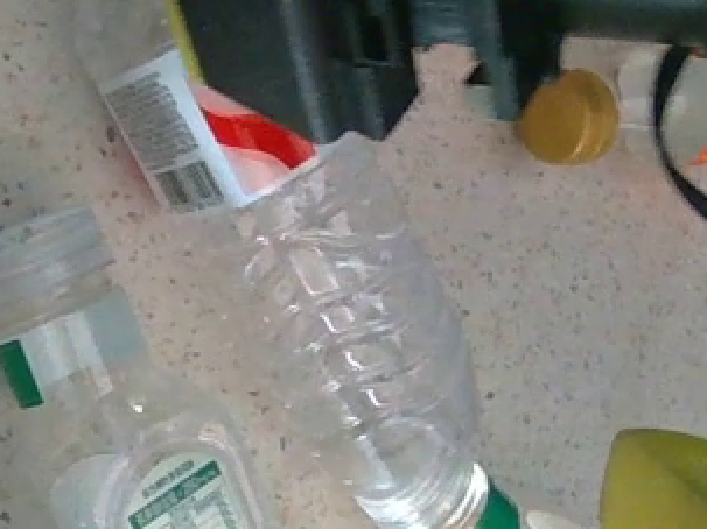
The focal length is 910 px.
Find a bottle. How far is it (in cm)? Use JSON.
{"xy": [136, 462], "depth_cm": 23.2}
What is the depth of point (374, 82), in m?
0.191
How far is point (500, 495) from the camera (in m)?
0.318
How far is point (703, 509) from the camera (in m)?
0.072
